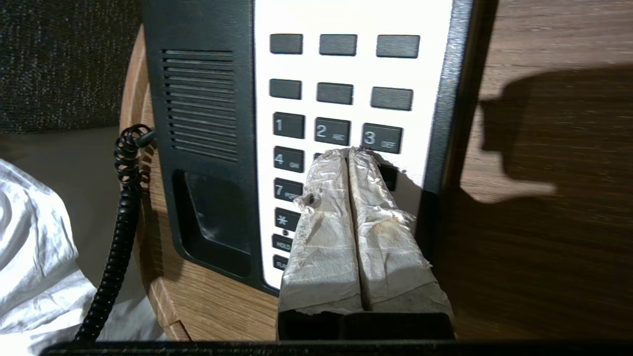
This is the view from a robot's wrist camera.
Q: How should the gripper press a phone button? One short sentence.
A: Close the fingers and press straight down gently on the center of one button.
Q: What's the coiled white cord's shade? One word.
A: Black.
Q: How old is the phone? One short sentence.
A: I can't tell the phone's age from the photo.
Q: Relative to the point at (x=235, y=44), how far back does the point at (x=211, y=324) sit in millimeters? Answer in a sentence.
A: Along the optical axis, the point at (x=211, y=324) is offset behind the point at (x=235, y=44) by 100 millimeters.
